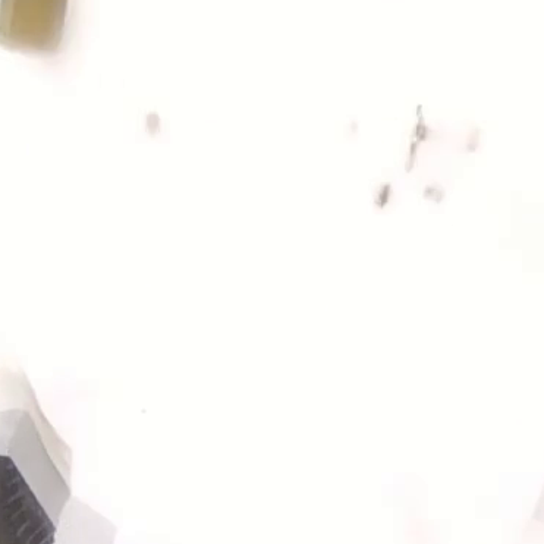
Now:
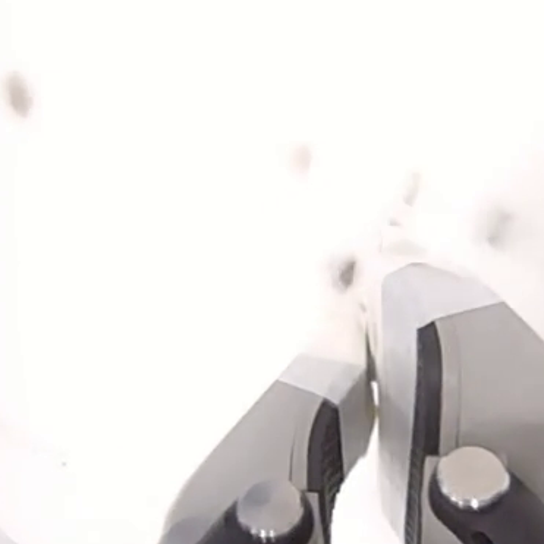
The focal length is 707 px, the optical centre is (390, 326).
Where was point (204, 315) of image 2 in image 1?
[273, 248]
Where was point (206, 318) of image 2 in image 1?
[274, 251]
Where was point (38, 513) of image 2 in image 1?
[116, 464]
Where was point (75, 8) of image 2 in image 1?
[200, 59]
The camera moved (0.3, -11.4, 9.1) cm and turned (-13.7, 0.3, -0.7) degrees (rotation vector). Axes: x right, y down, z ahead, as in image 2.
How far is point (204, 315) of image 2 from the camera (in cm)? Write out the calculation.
In image 1: (273, 248)
Lens distortion: small
With the camera's turn undone = (273, 248) rotated by (13.7, -0.3, 0.7) degrees = (264, 67)
Disparity in y = 67 - 315 = -248 px
Pixels from centre = 67 - 326 = -259 px
Depth = (focal length · move down - pixels from centre · move ahead) / disparity = (707 · (-11.4) - (-259) · 9.1) / (-248) = (-8059.8 - (-2356.9)) / (-248) = -5702.9 / (-248) = 23.0 cm
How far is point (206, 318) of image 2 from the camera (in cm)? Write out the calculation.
In image 1: (274, 251)
Lens distortion: small
With the camera's turn undone = (274, 251) rotated by (13.7, -0.3, 0.7) degrees = (266, 70)
Disparity in y = 70 - 318 = -248 px
Pixels from centre = 70 - 326 = -256 px
Depth = (focal length · move down - pixels from centre · move ahead) / disparity = (707 · (-11.4) - (-256) · 9.1) / (-248) = (-8059.8 - (-2329.6)) / (-248) = -5730.2 / (-248) = 23.1 cm
